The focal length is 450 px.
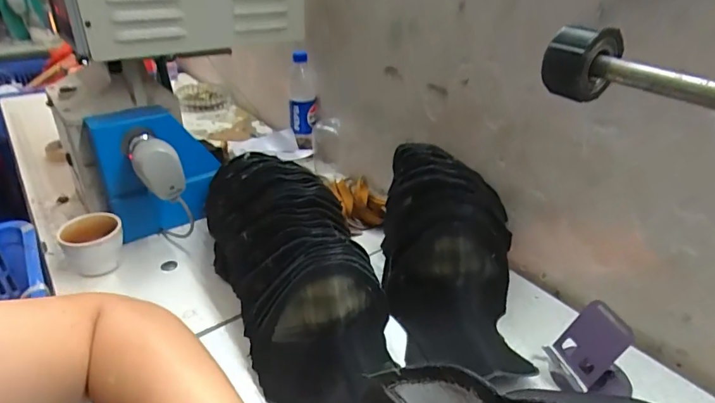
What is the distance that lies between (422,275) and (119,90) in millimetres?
521

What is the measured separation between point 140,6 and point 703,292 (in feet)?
2.390

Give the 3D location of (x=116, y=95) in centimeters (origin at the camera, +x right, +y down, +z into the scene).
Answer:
(-36.1, -15.9, 67.0)

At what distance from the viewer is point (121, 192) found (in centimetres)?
68.1

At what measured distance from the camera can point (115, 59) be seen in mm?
570

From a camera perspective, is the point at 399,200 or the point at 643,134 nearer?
the point at 643,134

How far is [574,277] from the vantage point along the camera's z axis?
59.6 cm

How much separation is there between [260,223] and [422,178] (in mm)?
218

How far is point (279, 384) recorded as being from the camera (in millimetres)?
476

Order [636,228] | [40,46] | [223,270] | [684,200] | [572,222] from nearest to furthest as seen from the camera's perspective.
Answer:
[684,200]
[636,228]
[572,222]
[223,270]
[40,46]

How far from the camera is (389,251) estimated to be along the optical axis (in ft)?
1.976

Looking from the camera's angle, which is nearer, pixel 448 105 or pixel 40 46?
pixel 448 105

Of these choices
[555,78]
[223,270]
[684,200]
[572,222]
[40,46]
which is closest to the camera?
[555,78]

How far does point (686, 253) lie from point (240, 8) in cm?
61.2

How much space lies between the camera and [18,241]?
0.723 meters

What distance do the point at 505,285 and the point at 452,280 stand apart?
0.291 feet

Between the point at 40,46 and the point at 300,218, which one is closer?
the point at 300,218

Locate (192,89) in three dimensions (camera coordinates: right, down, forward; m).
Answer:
(-0.477, -0.322, 1.288)

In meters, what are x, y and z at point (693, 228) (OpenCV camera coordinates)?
(0.343, 0.027, 0.456)

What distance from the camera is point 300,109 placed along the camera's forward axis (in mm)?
924

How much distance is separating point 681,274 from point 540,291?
17.9cm

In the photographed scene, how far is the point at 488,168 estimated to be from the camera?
0.649m

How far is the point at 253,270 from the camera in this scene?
516 millimetres
